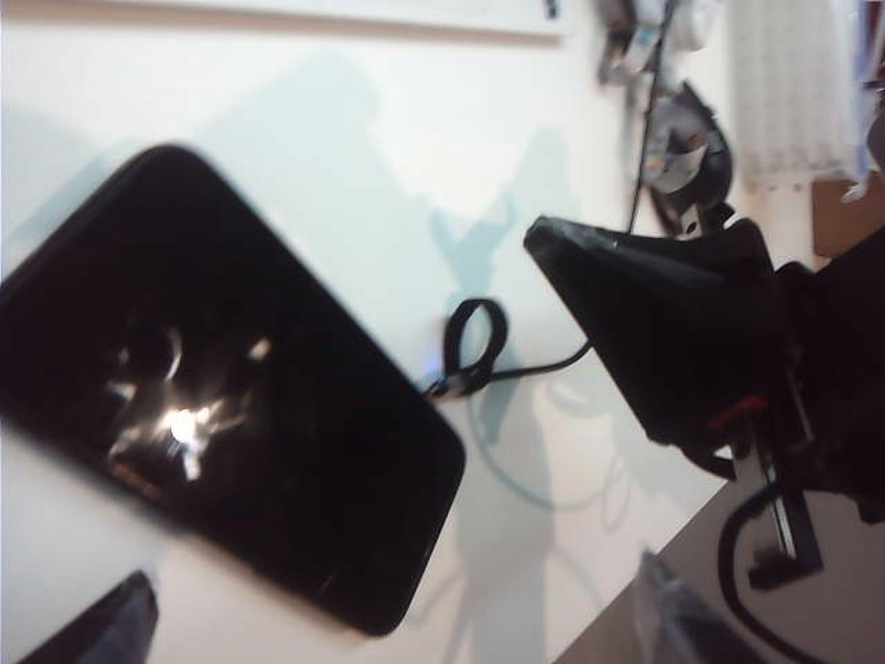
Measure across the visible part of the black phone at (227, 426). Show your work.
True size ≈ 7.9 cm
Edges: (150, 501), (345, 312)
Size in pixels = sqrt((345 - 150)^2 + (501 - 312)^2) = 272 px
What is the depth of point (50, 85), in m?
0.146
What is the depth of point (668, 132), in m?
0.421
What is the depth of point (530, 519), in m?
0.323
